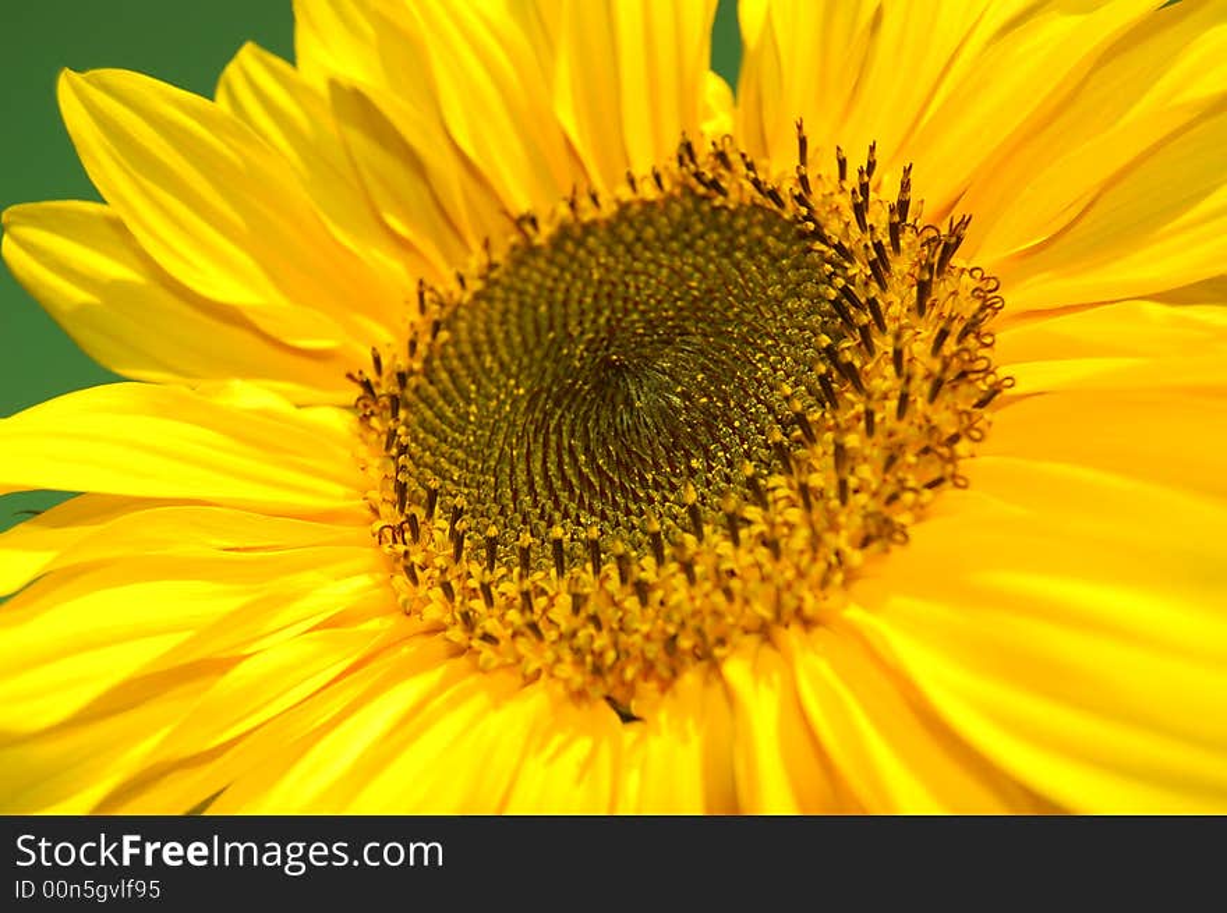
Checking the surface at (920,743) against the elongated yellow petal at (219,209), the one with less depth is the surface at (920,743).
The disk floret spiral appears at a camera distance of 0.270 m.
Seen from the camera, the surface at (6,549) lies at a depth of 0.266 m.
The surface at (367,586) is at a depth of 0.273 m.
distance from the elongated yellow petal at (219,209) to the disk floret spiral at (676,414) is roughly 0.081 m
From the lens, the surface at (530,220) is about 0.308 m away.
